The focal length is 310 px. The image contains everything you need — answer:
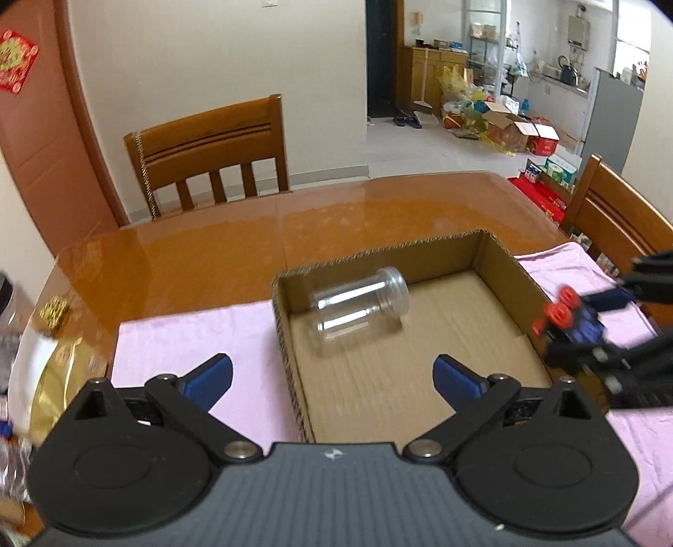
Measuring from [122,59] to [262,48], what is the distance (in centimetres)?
86.5

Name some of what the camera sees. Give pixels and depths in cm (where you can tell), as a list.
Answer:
- clear plastic jar [358, 305]
- glossy wooden table [210, 253]: 43.4 cm
- pink cloth [189, 341]: 32.6 cm
- open cardboard box [511, 263]: 30.1 cm

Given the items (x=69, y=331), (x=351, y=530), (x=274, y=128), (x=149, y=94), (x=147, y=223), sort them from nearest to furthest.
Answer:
(x=351, y=530) → (x=69, y=331) → (x=147, y=223) → (x=274, y=128) → (x=149, y=94)

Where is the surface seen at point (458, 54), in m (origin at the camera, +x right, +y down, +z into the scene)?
(1.471, -2.672, 2.723)

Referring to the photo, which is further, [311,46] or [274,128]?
[311,46]

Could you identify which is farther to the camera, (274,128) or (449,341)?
(274,128)

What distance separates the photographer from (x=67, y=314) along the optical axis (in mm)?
359

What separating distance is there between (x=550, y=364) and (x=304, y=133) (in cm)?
200.3

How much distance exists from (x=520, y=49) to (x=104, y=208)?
5.053m

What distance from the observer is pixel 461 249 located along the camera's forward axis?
0.347 meters

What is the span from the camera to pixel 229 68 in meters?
1.437

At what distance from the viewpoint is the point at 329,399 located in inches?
10.53

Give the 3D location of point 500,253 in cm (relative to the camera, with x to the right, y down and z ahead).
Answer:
(18.9, -3.4, 31.5)

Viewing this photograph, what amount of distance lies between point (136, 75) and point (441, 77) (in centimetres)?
314.4

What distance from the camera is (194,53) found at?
1.304 meters

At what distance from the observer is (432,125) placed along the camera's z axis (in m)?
3.018

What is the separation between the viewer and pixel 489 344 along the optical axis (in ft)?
0.973

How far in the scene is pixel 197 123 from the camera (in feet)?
2.011
